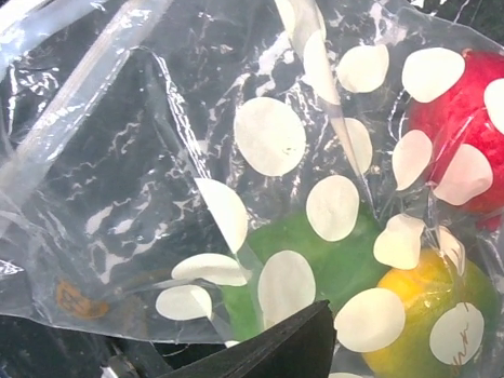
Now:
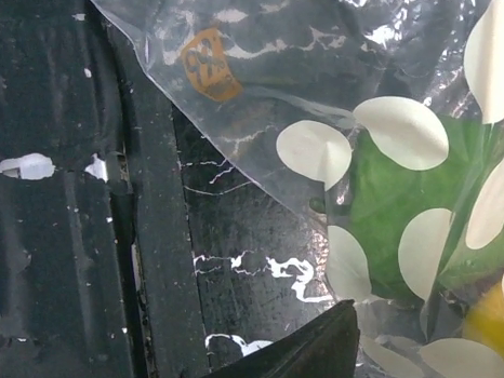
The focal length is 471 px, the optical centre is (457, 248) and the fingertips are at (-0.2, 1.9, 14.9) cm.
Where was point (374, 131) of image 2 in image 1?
[202, 276]
